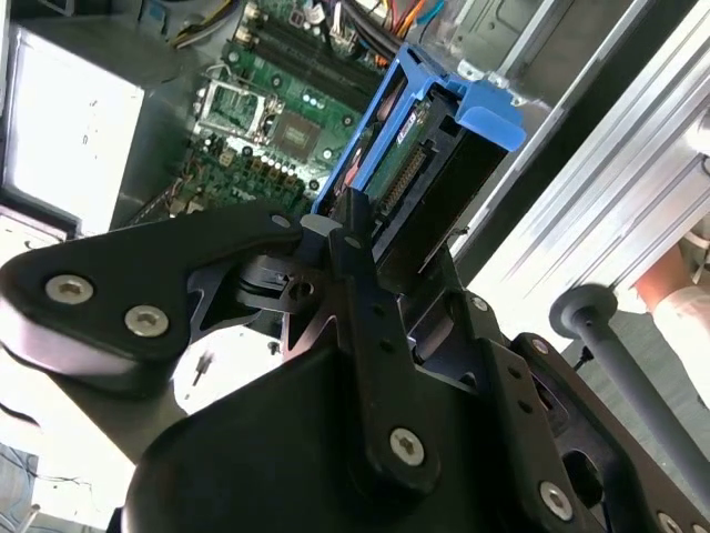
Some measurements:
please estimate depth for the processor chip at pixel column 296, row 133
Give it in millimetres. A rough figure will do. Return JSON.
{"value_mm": 429}
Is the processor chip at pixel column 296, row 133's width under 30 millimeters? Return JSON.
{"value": false}
